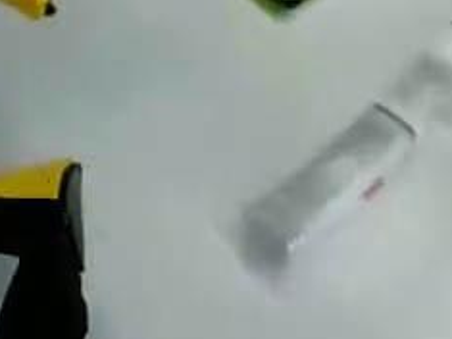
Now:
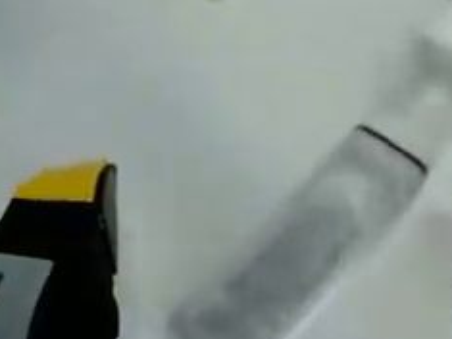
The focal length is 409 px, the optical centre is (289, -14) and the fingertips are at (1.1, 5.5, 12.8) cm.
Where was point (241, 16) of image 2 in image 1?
[302, 39]
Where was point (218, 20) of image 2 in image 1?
[284, 42]
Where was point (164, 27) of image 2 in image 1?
[246, 43]
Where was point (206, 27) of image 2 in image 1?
[275, 48]
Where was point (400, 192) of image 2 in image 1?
[396, 147]
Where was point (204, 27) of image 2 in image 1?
[274, 48]
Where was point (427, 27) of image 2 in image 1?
[430, 46]
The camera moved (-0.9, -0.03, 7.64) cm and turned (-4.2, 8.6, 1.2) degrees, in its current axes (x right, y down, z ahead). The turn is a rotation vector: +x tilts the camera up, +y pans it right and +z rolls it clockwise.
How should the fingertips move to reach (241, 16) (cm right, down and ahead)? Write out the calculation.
In image 1: (302, 39)
Lens distortion: too large to triangulate
Estimated depth ~ 18.5 cm
Right of the camera = (x - centre x) * depth / focal length = (241 - 289) * 18.5 / 409 = -2.2 cm
Down from the camera = (y - centre y) * depth / focal length = (16 - (-14)) * 18.5 / 409 = 1.4 cm
From the fingertips = (right, down, depth) - fingertips = (-2.2, 1.4, 18.5) - (1.1, 5.5, 12.8) = (-3.3, -4.1, 5.7) cm
Between the fingers? no
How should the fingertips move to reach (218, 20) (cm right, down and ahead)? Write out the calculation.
In image 1: (284, 42)
Lens distortion: small
Without the rotation = (284, 42) rotated by (4.2, -8.6, -1.2) degrees = (223, 13)
Shift in y = 13 - 20 = -7 px, too small to triangulate
Estimated depth ~ 18.3 cm
Right of the camera = (x - centre x) * depth / focal length = (218 - 289) * 18.3 / 409 = -3.2 cm
Down from the camera = (y - centre y) * depth / focal length = (20 - (-14)) * 18.3 / 409 = 1.5 cm
From the fingertips = (right, down, depth) - fingertips = (-3.2, 1.5, 18.3) - (1.1, 5.5, 12.8) = (-4.3, -4.0, 5.5) cm
Between the fingers? no
